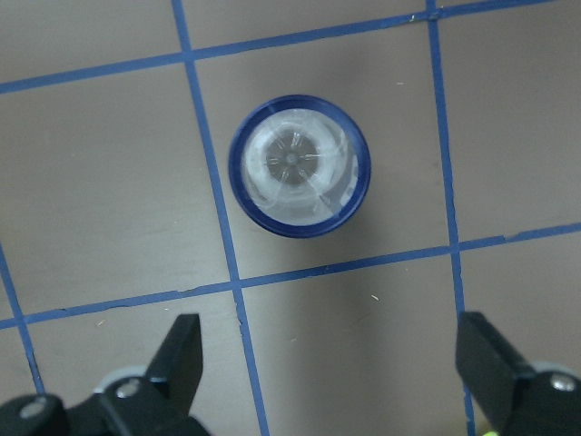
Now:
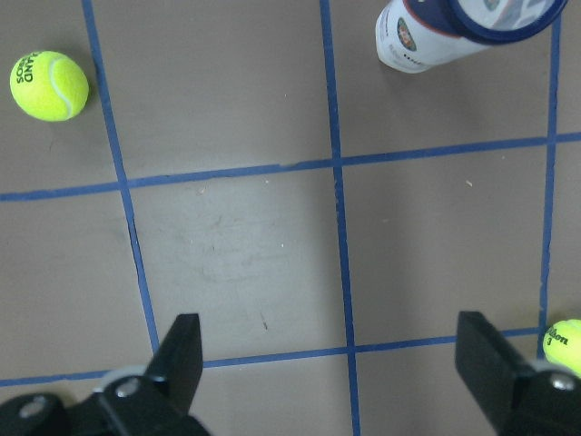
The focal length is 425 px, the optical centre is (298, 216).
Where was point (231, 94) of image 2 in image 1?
[121, 227]
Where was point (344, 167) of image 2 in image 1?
[244, 289]
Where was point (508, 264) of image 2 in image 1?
[428, 375]
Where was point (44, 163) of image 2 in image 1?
out of view
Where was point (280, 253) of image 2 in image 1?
hidden
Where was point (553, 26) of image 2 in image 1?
[441, 137]
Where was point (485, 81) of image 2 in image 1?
[377, 196]
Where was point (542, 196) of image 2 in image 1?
[453, 305]
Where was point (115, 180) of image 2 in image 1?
[11, 317]
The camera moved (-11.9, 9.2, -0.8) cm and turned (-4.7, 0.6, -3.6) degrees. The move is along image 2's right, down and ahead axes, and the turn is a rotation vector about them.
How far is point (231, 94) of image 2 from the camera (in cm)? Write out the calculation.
Same point in image 1: (121, 227)
Lens distortion: small
Corrected for the turn = (121, 227) rotated by (4.7, -0.6, 3.6) degrees = (116, 181)
Shift in x = 116 - 231 = -115 px
Pixels from centre = 116 - 298 = -182 px
Depth = (focal length · move right - pixels from centre · move ahead) / shift = (425 · (-11.9) - (-182) · (-0.8)) / (-115) = (-5057.5 - 145.6) / (-115) = -5203.1 / (-115) = 45.2 cm
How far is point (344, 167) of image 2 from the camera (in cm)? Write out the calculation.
Same point in image 1: (244, 289)
Lens distortion: small
Corrected for the turn = (244, 289) rotated by (4.7, -0.6, 3.6) degrees = (237, 250)
Shift in x = 237 - 344 = -107 px
Pixels from centre = 237 - 298 = -61 px
Depth = (focal length · move right - pixels from centre · move ahead) / shift = (425 · (-11.9) - (-61) · (-0.8)) / (-107) = (-5057.5 - 48.8) / (-107) = -5106.3 / (-107) = 47.7 cm
